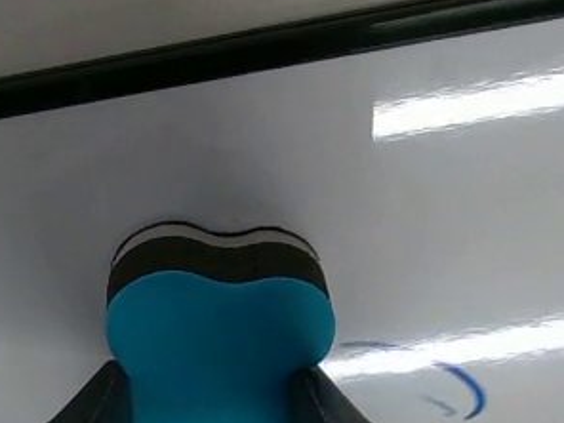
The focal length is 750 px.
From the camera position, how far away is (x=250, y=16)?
0.127m

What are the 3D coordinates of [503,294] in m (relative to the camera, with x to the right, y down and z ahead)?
(0.044, 0.017, 0.150)

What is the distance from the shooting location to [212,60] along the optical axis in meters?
0.127

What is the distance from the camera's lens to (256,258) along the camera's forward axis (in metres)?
0.130

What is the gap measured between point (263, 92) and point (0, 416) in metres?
0.101

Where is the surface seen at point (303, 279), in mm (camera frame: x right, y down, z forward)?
(4, 12, 127)

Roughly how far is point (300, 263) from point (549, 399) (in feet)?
0.237

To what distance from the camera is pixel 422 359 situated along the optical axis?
0.158m

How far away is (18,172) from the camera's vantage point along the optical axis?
138 millimetres

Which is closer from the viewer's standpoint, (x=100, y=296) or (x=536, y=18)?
(x=536, y=18)

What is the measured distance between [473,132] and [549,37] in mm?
19

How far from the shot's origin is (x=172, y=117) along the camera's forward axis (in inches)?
5.25

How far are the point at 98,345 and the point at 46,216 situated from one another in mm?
33

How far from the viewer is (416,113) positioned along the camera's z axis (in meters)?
0.133

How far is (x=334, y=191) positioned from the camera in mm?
140

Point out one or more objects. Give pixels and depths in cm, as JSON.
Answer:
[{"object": "blue eraser", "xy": [218, 317], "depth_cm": 12.6}]
